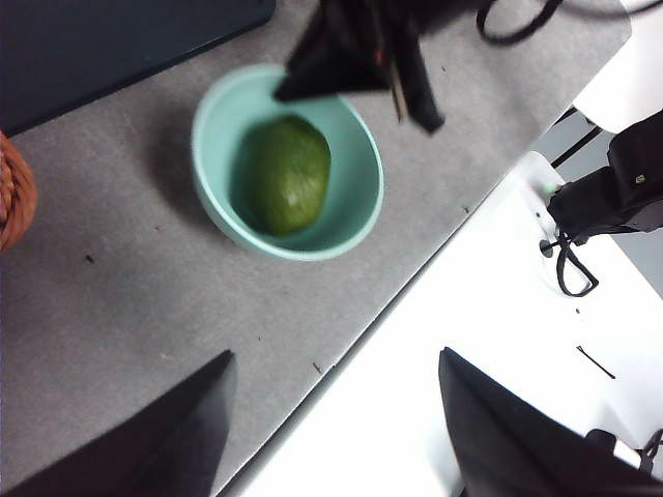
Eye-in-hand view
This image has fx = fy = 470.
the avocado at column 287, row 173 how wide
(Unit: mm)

Something like 52 millimeters.

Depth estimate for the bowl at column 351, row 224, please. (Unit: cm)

31.9 centimeters from the camera.

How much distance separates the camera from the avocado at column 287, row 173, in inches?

Somewhere near 11.6 inches.

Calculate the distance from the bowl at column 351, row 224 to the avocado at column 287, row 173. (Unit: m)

Close to 0.056 meters.

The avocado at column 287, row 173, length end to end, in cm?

About 7.6 centimeters, I think.

